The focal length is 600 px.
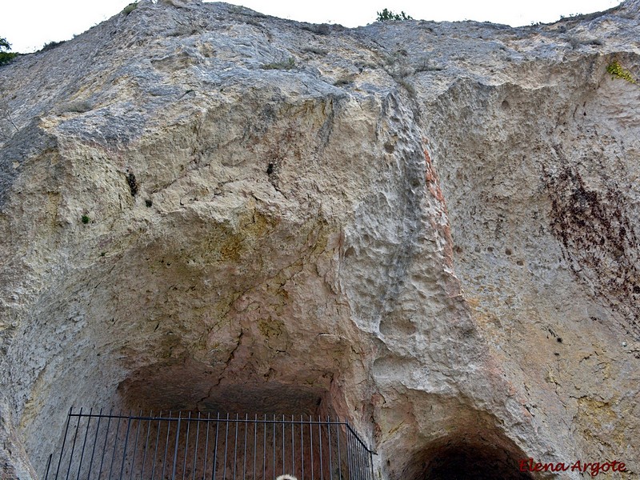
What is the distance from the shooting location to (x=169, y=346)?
5836 millimetres

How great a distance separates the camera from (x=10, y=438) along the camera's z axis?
11.9ft

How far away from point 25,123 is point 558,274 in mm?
6162

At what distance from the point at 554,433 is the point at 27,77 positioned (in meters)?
7.85

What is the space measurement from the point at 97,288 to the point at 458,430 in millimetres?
3838

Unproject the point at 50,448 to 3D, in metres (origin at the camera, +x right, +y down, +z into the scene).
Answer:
(-2.17, 1.68, 4.82)

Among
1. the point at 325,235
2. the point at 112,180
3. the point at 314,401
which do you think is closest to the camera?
the point at 112,180

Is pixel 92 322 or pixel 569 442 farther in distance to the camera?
pixel 569 442

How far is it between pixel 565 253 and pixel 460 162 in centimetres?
161

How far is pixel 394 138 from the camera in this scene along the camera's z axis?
6.21m

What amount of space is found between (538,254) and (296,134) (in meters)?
3.30

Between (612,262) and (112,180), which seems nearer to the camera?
(112,180)

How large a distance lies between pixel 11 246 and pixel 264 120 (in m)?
2.45

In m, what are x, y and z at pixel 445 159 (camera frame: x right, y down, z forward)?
(1.49, -0.96, 7.12)

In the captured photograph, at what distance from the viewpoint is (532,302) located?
6.82 metres

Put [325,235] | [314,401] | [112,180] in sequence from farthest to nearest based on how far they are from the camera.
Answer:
[314,401]
[325,235]
[112,180]

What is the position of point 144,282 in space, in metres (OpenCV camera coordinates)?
(-1.54, 0.37, 5.24)

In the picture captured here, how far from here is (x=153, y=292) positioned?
211 inches

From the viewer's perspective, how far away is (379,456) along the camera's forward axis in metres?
5.80

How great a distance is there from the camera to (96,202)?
184 inches

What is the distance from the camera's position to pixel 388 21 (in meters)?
8.73

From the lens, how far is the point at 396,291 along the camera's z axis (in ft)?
19.5
